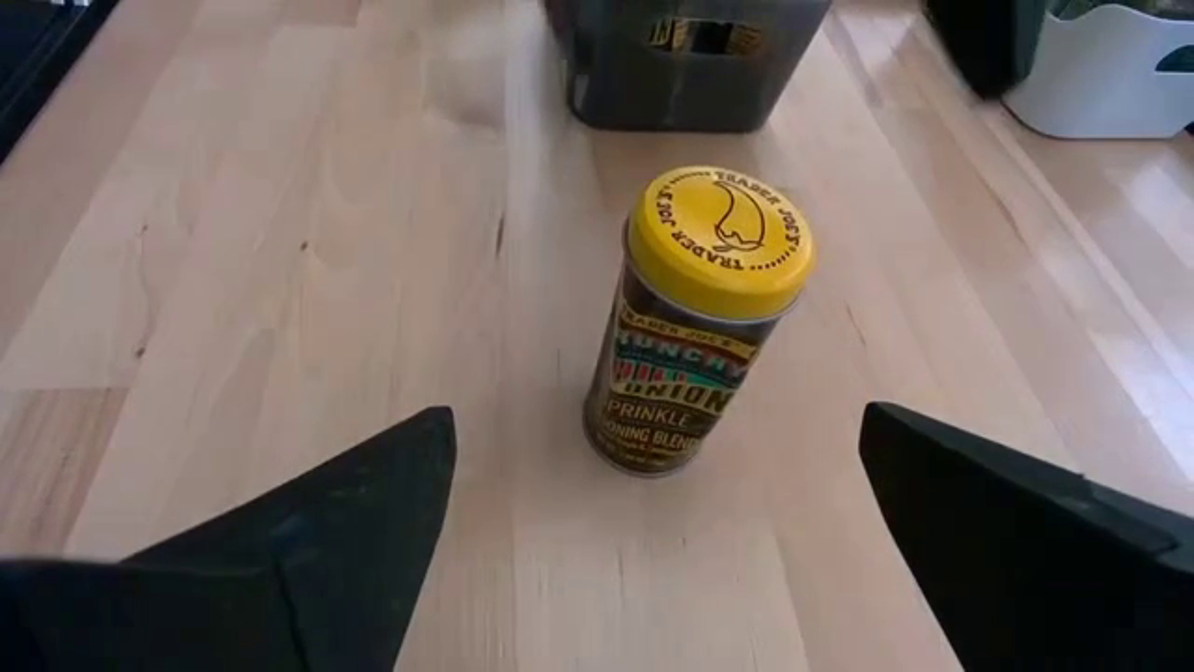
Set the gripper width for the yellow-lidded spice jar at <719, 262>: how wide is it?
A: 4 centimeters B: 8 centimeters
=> A
